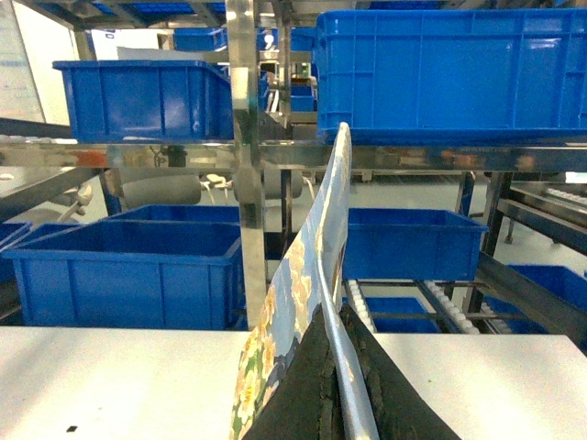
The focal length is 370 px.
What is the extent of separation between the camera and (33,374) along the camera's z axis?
60.2 cm

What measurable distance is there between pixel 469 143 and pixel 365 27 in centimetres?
23.2

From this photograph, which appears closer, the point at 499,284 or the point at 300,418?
the point at 300,418

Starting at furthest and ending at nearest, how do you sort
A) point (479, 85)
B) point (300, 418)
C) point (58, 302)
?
point (58, 302)
point (479, 85)
point (300, 418)

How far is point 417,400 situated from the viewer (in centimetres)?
6.7

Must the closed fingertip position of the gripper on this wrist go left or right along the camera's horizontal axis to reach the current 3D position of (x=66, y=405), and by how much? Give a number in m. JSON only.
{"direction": "left", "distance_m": 0.355}

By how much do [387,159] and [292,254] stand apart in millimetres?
451

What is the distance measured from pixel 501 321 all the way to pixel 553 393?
619 millimetres

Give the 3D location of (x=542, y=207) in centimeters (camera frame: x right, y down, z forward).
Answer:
(71.3, -5.6, 107.5)

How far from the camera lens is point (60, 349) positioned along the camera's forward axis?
65.2 centimetres

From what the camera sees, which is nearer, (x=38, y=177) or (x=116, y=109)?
(x=116, y=109)

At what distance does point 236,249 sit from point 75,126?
480 millimetres

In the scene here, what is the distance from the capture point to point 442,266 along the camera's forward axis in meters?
1.110

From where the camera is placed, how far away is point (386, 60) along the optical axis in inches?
20.33

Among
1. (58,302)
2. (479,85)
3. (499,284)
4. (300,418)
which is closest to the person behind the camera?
(300,418)

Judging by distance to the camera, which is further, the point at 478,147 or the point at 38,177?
the point at 38,177

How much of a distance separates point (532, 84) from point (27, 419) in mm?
858

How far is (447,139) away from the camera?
0.557 metres

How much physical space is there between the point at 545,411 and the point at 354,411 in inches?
24.31

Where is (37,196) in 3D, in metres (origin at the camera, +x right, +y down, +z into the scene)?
(-0.746, -0.086, 1.046)

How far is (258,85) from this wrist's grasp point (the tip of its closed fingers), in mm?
491

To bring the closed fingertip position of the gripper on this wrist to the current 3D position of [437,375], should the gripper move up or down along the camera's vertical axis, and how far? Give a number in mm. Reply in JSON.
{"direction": "down", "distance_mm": 218}

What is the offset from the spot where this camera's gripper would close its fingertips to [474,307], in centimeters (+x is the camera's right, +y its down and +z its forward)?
(68.2, 29.6, 134.6)

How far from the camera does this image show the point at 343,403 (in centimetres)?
7.7

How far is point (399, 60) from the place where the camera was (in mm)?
516

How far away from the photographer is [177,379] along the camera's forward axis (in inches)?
23.20

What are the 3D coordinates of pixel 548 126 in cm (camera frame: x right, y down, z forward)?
(35.6, -14.3, 52.3)
